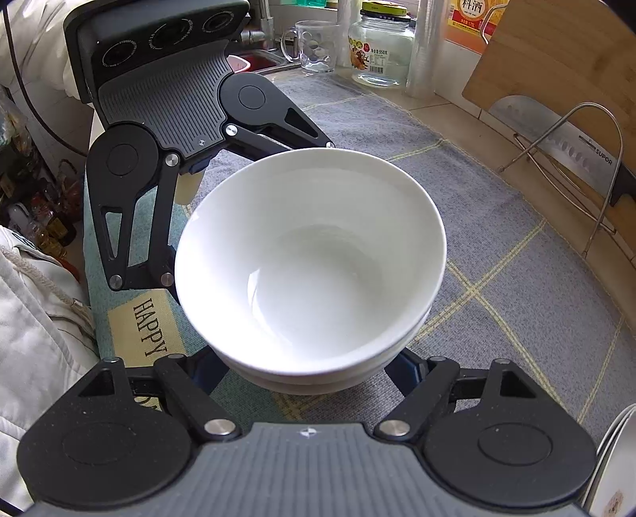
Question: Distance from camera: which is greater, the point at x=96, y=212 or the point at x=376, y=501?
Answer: the point at x=96, y=212

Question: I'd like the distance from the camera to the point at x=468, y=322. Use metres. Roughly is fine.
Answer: 0.19 m

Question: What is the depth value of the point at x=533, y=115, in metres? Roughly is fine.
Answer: 0.22 m

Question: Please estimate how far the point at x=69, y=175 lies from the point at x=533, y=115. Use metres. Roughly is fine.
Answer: 2.21 m

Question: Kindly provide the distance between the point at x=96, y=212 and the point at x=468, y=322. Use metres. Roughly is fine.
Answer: 0.24 m

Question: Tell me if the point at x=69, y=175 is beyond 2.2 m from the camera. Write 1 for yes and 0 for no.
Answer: 0

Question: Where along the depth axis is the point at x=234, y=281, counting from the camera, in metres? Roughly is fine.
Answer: 0.13 m

